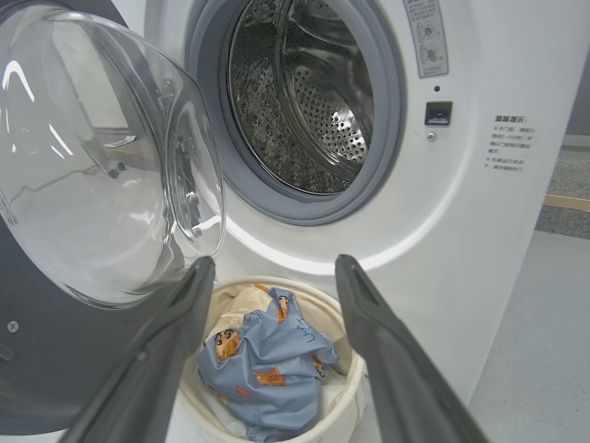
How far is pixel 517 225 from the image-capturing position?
0.307m

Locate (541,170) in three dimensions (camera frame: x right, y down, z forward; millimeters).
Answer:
(216, -45, 275)

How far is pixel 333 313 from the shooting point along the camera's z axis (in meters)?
0.483

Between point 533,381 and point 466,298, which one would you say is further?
point 533,381

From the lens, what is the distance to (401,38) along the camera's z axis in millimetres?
296

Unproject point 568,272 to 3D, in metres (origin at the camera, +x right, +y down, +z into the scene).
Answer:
(0.671, 0.126, 0.769)

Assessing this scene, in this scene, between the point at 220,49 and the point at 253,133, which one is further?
the point at 253,133

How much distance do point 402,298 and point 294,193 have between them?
0.242 metres

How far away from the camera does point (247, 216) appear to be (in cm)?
57.3

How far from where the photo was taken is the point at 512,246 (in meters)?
0.319

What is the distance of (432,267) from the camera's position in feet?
1.256

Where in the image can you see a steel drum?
[306,111]

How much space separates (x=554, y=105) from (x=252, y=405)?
0.452 meters

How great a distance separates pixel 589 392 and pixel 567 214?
514 mm

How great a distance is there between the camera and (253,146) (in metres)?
0.577

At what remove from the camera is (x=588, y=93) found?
0.951 meters

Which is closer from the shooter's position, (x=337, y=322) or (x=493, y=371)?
(x=337, y=322)

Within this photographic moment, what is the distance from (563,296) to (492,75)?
2.287ft
